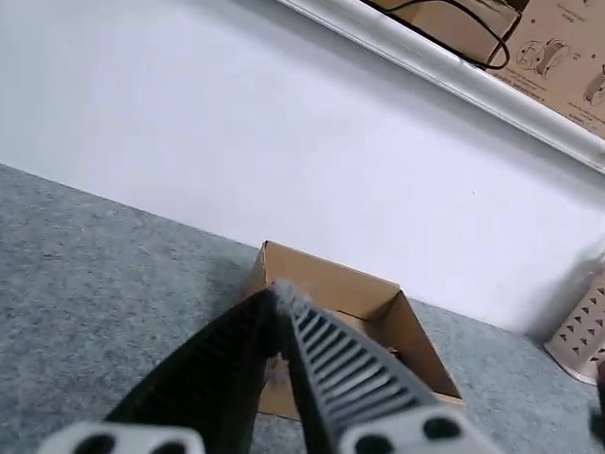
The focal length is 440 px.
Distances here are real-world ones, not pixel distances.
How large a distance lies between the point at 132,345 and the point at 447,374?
0.24 m

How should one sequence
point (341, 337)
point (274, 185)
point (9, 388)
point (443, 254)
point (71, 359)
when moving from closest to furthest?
point (341, 337), point (9, 388), point (71, 359), point (274, 185), point (443, 254)

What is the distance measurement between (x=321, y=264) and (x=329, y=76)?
0.601ft

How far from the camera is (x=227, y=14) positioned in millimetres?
393

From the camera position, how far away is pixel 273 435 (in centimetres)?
28.1

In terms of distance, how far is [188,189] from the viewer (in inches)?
17.95

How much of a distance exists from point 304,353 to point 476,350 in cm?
48.2

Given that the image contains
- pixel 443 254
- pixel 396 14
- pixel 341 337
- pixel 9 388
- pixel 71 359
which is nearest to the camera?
pixel 341 337

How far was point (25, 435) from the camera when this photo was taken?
0.699 feet

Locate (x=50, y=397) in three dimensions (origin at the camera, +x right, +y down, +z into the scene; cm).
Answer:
(-13.5, 9.1, 23.6)

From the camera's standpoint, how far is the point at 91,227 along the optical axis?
388 mm

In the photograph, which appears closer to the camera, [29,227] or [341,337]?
[341,337]

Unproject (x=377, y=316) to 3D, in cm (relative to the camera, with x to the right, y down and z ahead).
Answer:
(7.8, 9.2, 45.5)

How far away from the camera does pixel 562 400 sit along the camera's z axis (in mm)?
504

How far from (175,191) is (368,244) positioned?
0.23m

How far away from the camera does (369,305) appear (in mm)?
448

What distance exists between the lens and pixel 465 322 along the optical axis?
572 mm

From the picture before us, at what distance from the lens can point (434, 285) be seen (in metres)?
0.56

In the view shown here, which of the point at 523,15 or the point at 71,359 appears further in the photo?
the point at 523,15

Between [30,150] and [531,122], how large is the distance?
49.5cm

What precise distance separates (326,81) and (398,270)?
9.71 inches

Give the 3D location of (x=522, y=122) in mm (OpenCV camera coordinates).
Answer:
(228, -108, 457)

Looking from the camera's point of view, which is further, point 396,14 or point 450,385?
point 396,14
